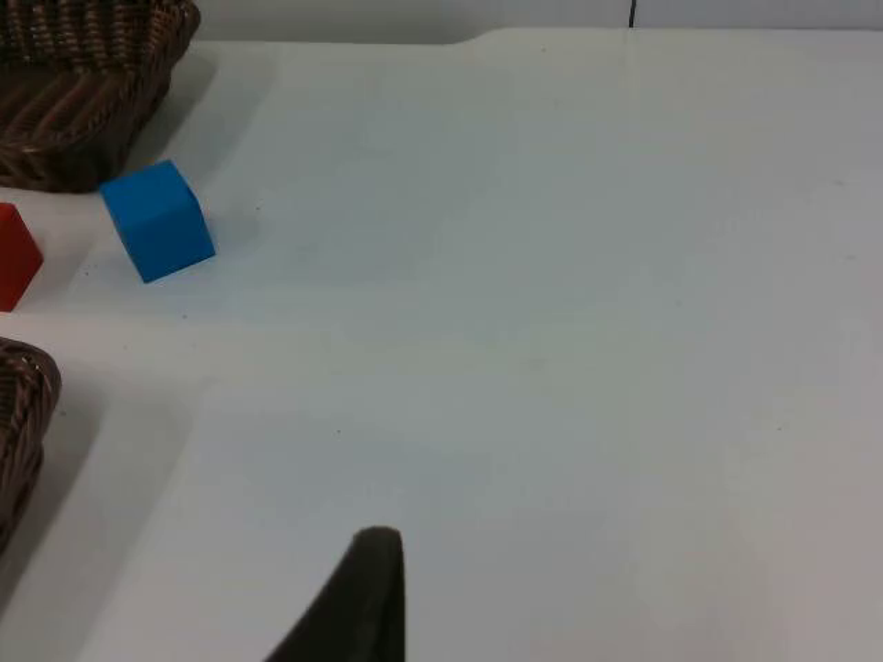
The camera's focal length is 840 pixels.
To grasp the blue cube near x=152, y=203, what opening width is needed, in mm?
50
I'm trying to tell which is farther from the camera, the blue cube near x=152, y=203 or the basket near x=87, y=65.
basket
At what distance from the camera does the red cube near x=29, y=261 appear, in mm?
553
